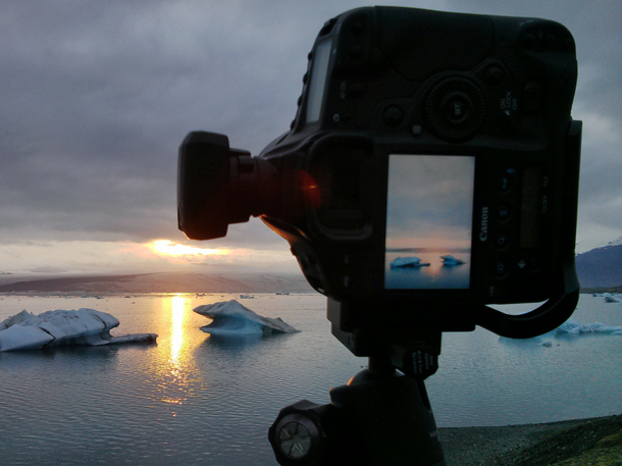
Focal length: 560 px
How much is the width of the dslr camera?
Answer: 165 mm
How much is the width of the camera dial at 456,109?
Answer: 32 mm
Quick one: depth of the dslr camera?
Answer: 280 mm
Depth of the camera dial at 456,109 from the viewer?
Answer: 273 mm
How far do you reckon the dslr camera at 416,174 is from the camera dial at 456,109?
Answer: 36 mm
